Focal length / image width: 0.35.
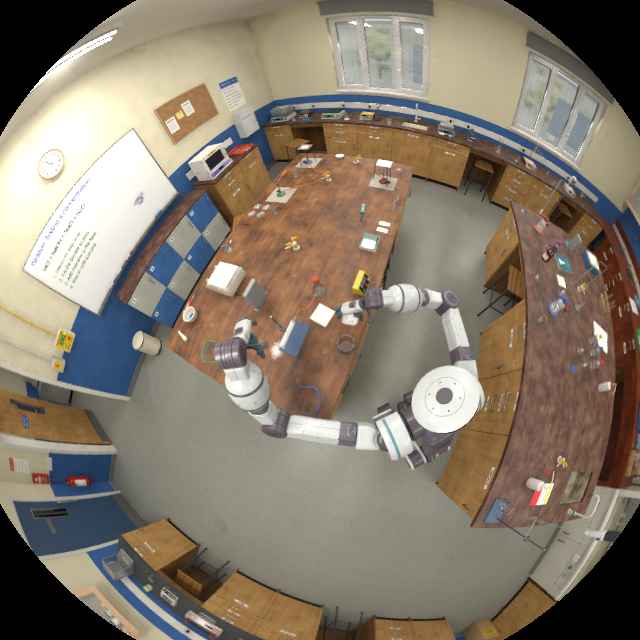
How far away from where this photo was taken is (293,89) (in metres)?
2.371

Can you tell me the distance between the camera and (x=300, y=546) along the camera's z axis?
1403mm

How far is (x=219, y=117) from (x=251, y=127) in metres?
0.609

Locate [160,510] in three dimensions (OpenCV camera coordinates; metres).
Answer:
(-2.131, 2.545, 1.620)

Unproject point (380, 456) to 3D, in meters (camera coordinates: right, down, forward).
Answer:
(0.545, 1.229, 1.693)

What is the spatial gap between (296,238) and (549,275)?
2.139 metres

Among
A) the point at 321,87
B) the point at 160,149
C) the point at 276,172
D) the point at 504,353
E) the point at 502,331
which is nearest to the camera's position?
the point at 504,353

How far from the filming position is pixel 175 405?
7.045 ft

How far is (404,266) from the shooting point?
2341mm

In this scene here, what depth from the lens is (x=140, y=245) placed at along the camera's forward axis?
1.961 metres

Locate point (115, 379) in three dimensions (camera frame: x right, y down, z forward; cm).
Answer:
(-273.0, 79.4, 200.2)

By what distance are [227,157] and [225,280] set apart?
7.071 feet

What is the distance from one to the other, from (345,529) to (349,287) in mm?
2198

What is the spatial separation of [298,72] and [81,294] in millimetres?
4457

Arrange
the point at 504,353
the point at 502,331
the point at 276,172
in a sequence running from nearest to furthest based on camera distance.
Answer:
the point at 504,353 → the point at 502,331 → the point at 276,172

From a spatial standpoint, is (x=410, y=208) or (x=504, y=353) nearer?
(x=504, y=353)

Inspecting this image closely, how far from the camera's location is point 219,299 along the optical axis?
1458 mm

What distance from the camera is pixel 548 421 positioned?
78.1cm

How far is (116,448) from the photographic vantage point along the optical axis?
6.569ft

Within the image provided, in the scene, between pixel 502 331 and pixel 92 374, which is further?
pixel 92 374

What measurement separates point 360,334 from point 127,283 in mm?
2560

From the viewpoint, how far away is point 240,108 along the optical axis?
220.9 centimetres

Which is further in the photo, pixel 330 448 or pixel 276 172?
pixel 276 172
